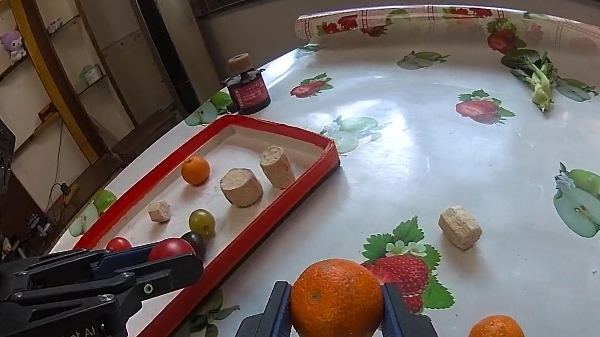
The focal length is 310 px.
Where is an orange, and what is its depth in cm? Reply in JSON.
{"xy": [335, 299], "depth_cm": 10.2}
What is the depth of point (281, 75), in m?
0.54
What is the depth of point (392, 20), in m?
0.47
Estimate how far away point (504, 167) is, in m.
0.26
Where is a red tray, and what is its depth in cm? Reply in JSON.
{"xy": [260, 226], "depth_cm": 24.3}
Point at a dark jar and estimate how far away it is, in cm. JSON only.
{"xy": [249, 93], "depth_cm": 42.8}
